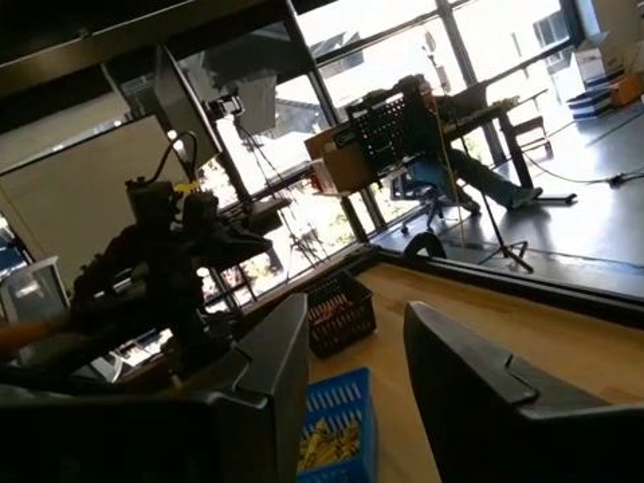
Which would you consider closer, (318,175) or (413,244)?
(413,244)

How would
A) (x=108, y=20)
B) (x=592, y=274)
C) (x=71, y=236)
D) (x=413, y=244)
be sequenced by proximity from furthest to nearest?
(x=108, y=20), (x=71, y=236), (x=592, y=274), (x=413, y=244)

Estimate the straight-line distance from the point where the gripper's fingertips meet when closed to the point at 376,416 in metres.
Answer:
0.336

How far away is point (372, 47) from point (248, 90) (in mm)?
1281

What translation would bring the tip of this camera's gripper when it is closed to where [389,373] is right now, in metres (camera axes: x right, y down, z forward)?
(0.062, 0.124, 0.361)

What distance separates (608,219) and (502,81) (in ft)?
7.508

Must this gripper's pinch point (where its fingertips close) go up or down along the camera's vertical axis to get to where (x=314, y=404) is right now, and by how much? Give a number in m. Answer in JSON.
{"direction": "down", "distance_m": 0.133}

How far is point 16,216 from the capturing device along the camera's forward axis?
2730mm

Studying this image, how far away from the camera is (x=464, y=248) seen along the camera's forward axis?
2.990m

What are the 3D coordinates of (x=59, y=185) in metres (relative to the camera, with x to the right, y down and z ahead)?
(-1.673, -0.355, 2.777)

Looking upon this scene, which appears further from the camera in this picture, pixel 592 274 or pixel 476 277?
pixel 592 274

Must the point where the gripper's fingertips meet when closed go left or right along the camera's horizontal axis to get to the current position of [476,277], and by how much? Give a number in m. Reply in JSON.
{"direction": "right", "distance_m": 0.192}

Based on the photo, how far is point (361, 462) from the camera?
295mm

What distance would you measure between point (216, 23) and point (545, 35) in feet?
10.737

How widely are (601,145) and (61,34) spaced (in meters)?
4.250

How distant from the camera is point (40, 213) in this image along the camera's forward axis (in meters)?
2.763

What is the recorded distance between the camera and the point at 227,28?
3574 millimetres

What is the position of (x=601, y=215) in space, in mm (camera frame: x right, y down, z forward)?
(1624, -152, 2508)

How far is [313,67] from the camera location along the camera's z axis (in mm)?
3765

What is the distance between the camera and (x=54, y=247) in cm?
280.4

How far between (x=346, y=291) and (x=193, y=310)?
0.260m

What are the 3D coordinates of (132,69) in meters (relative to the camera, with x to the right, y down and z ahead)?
(-1.458, -1.324, 3.347)

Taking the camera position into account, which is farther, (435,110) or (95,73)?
(95,73)

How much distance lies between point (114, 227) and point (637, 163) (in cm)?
353.1

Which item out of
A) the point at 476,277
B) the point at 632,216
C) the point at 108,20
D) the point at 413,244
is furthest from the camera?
the point at 108,20

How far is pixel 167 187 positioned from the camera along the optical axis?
2.166 feet

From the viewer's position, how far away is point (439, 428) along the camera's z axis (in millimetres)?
83
